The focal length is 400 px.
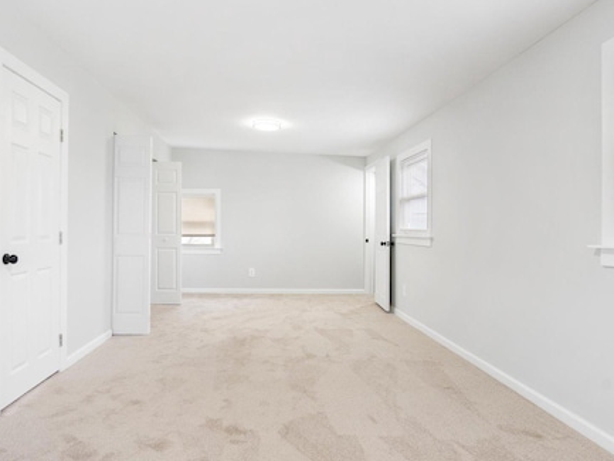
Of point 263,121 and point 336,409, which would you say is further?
point 263,121

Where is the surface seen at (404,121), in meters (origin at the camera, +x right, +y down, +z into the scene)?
(1.11, -1.28, 4.96)

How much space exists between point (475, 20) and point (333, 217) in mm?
4598

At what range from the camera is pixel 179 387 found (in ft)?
8.69

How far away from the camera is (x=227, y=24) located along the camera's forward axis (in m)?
2.55

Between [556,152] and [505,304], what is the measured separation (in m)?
1.13

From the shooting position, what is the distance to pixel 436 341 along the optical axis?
4246mm

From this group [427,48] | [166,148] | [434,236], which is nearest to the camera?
[427,48]

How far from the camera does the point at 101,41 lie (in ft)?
8.83

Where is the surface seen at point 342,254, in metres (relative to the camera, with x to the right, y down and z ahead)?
(0.57, 0.42, 7.10)

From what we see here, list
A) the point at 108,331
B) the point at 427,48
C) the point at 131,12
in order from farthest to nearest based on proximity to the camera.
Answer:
the point at 108,331 → the point at 427,48 → the point at 131,12

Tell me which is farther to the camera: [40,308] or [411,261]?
[411,261]

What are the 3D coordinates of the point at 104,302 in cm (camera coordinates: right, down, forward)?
(-197, 70, 363)

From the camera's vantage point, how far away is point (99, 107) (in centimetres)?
347

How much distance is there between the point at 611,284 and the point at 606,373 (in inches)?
18.3

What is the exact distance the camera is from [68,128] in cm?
289

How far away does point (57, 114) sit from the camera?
272 centimetres

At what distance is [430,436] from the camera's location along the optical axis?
7.27ft

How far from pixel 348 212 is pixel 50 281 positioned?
5206 millimetres

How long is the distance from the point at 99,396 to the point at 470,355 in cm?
296

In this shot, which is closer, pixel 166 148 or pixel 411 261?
pixel 411 261

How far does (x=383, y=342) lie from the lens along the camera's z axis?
410 cm

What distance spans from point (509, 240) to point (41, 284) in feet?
11.0
